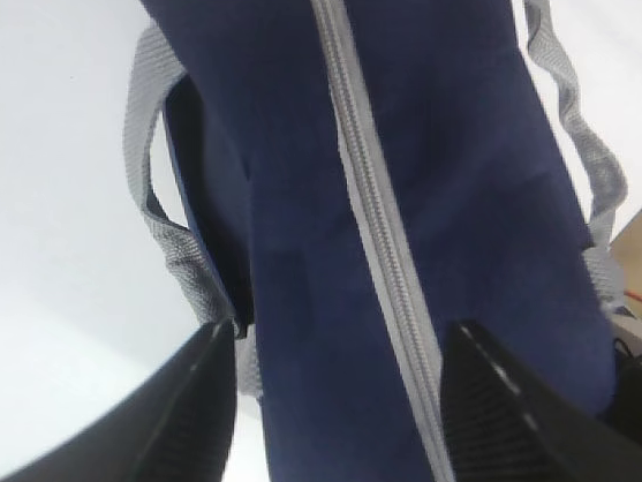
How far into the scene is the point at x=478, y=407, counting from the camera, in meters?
It's 0.097 m away.
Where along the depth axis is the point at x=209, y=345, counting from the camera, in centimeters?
The depth is 10.3 cm.
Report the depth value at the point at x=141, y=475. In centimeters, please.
6.8 cm or so.
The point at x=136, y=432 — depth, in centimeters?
I'd estimate 7.7 cm.
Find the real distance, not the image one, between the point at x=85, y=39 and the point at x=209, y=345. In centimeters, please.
Somewhere around 35.1 cm.
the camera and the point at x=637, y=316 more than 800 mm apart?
yes
